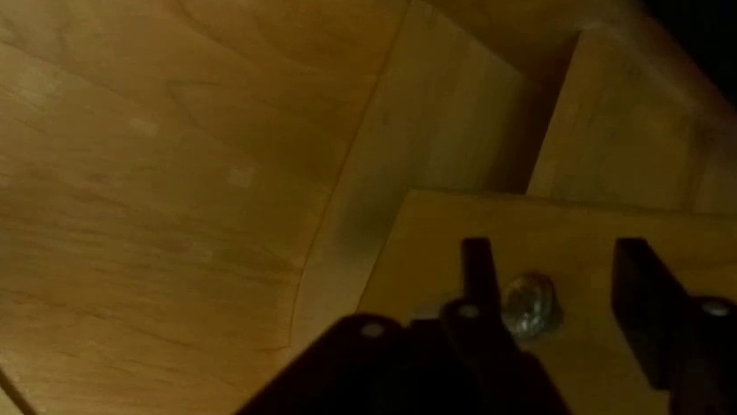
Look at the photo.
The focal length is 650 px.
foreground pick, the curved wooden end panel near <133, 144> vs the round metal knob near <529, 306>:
the round metal knob
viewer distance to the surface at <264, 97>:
0.373 m
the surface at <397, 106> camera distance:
0.410 m
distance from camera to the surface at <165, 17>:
0.344 m
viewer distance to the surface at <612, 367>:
0.172 m
